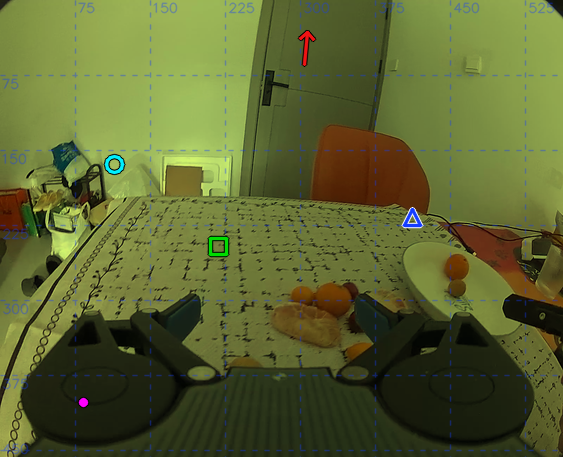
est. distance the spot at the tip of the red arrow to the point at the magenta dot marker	184 cm
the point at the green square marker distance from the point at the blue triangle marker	44 cm
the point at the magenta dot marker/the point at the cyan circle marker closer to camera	The point at the magenta dot marker
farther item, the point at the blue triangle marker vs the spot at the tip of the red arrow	The spot at the tip of the red arrow
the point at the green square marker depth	36 cm
